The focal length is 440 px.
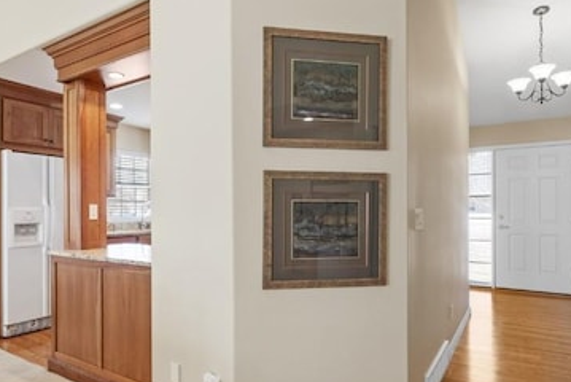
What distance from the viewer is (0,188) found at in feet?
12.5

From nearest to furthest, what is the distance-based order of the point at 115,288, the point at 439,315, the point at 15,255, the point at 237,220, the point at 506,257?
the point at 237,220
the point at 115,288
the point at 439,315
the point at 15,255
the point at 506,257

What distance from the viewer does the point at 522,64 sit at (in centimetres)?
518

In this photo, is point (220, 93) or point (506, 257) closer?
point (220, 93)

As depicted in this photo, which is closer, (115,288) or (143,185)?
(115,288)

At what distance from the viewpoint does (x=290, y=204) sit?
83.5 inches

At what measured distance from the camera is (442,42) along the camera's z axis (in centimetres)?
333

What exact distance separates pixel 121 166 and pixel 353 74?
5.13m

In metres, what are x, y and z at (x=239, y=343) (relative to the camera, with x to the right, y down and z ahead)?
(-0.23, 0.73, 2.03)

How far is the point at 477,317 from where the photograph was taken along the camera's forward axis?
193 inches

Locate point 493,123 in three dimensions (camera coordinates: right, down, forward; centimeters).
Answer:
(298, -96, 664)

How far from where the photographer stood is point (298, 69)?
84.9 inches

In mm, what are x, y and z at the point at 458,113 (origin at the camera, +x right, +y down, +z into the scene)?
(1565, -696, 4179)

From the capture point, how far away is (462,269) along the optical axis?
434cm

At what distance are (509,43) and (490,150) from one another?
2.20 m

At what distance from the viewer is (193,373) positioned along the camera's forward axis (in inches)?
85.8

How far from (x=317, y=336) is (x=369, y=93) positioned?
4.03ft

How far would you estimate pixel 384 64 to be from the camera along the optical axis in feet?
7.36

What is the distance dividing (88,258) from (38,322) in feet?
6.21

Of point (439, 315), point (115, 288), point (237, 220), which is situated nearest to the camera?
point (237, 220)

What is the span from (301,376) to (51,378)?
1980 mm

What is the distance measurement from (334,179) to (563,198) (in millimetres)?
5295
